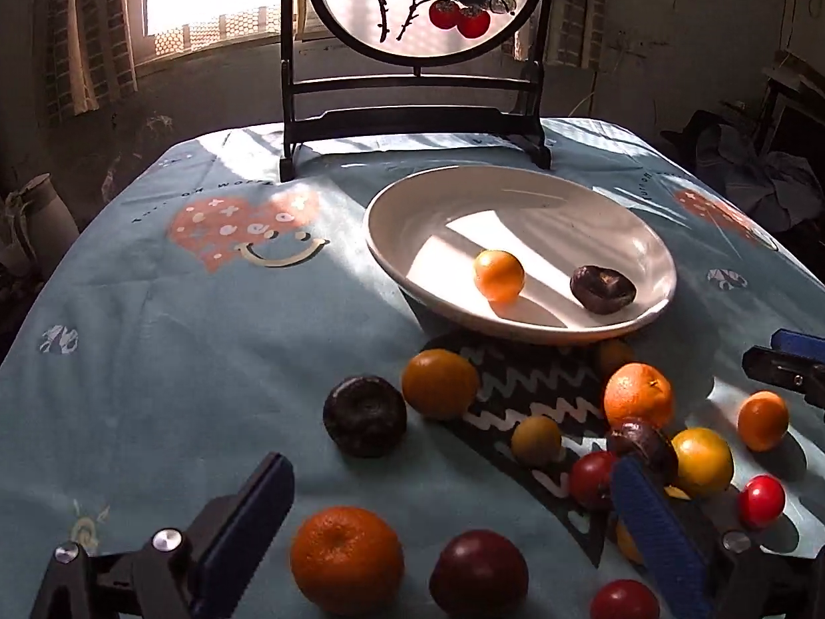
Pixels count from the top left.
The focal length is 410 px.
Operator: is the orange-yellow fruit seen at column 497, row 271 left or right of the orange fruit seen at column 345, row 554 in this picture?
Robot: right
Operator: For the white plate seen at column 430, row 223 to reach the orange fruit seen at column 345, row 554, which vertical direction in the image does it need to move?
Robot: down
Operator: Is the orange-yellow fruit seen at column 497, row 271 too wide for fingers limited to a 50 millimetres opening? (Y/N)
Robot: N
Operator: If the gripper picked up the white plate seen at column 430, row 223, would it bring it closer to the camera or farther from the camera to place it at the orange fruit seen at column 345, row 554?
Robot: closer
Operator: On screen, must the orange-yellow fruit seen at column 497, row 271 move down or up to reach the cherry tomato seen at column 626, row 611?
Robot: down
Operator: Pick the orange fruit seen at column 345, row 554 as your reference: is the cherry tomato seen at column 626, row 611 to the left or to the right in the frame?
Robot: right
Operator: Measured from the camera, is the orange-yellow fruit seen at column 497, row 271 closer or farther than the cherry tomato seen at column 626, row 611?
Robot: farther
